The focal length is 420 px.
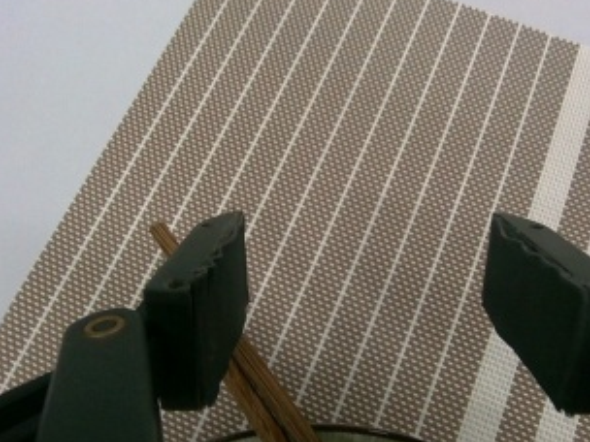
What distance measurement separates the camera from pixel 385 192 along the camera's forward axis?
0.149 m

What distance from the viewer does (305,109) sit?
0.523ft

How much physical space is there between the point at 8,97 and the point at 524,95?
0.652 feet

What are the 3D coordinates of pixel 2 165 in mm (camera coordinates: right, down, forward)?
(-107, -20, 163)

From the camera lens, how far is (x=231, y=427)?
0.134 m

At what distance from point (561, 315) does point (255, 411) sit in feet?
0.200

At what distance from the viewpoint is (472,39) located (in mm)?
162

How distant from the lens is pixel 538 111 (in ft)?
0.500

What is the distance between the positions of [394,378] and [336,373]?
19 millimetres

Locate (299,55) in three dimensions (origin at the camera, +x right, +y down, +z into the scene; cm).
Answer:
(0.2, -6.5, 16.6)

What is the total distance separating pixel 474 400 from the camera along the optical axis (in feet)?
0.428

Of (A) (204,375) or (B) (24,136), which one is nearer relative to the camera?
(A) (204,375)

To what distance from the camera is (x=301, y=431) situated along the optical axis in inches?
3.28

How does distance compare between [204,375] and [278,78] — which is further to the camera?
[278,78]

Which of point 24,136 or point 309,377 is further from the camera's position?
point 24,136

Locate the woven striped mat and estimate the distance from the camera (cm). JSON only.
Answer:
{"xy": [424, 181], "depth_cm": 14.9}

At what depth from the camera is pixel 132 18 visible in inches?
6.91

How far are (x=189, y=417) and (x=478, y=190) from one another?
0.123m
